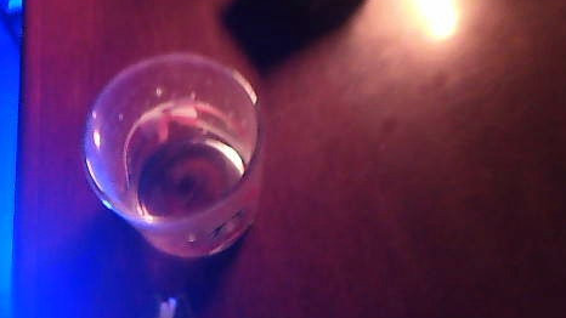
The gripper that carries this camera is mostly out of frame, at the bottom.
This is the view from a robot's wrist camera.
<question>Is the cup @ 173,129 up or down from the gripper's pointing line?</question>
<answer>down</answer>
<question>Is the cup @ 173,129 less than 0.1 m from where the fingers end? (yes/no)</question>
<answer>no</answer>
